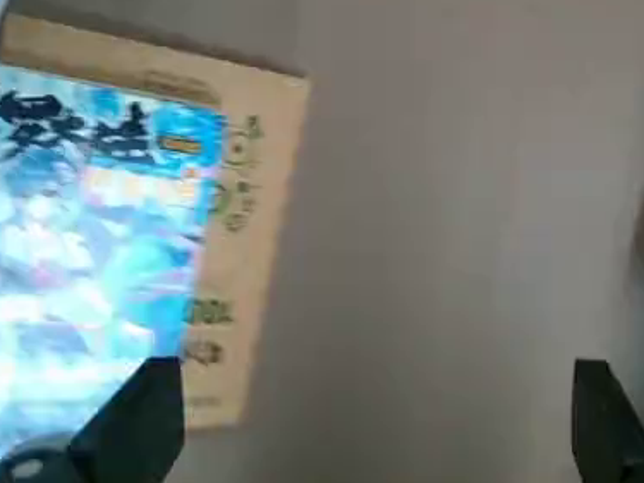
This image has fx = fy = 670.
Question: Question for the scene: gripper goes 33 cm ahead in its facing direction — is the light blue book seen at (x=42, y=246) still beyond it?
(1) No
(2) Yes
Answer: (1) No

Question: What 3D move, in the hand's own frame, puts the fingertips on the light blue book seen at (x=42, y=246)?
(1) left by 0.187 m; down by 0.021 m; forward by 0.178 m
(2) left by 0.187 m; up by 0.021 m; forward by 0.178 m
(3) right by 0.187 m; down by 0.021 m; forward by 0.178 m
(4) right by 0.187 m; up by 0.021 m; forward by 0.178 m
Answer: (1) left by 0.187 m; down by 0.021 m; forward by 0.178 m

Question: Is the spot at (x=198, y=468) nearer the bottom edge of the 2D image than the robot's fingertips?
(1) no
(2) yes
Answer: (2) yes

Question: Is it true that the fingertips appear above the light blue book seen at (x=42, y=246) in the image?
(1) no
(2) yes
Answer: (1) no

